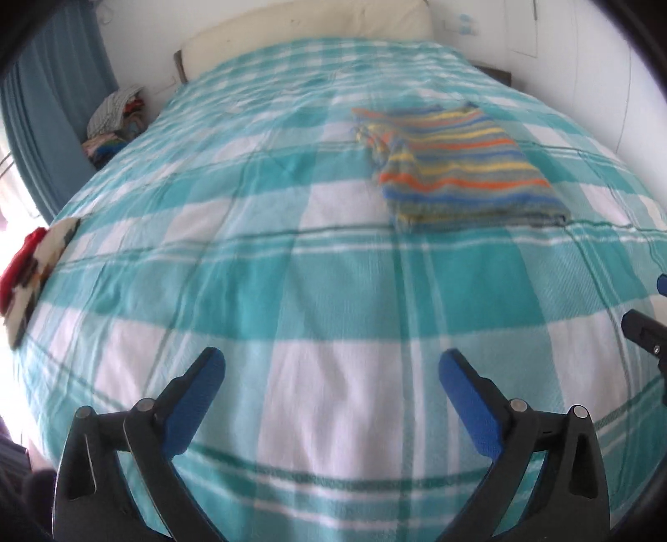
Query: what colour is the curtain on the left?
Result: blue
Query: What depth does the camera see the spot at 300,190 at? Reply in plain English.
Result: I'd say 9.8 in.
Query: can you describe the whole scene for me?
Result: a gripper with two dark fingers and blue pads is held over a bed with a teal and white checked cover. a folded, colourful striped cloth lies on the bed, and there's a pale headboard or cushion at the far end. a blue curtain hangs on the left, and the walls are white.
Query: Depth check: which is nearer the camera, the spot at 478,383 or the spot at 244,479? Reply in plain English.
Result: Going with the spot at 478,383.
Query: Find the distance between the spot seen at 458,166 and the camera. Reply in plain English.
Result: Maybe 7.9 in.
Query: Which of the bed cover seen at 292,291 and the spot at 472,359 is at the greater distance from the camera? Reply in plain English.
Result: The bed cover seen at 292,291 is further.
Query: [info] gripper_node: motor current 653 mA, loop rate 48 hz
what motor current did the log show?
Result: the log showed a motor current of 653 mA.
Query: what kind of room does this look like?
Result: it looks like a bedroom.
